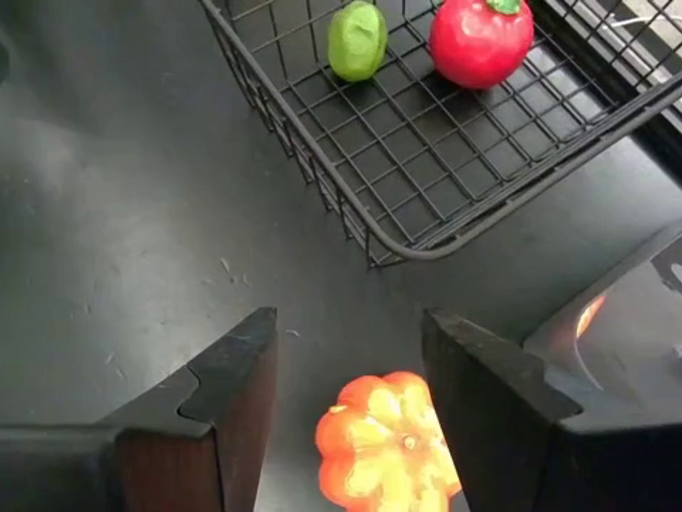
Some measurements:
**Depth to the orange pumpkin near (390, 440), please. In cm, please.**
22.9 cm

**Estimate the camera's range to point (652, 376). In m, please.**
0.305 m

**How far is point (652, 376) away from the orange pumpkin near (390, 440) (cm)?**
19.1 cm

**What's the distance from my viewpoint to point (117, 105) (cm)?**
34.6 cm

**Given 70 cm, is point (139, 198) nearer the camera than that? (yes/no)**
Yes

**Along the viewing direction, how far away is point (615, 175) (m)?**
0.352 m

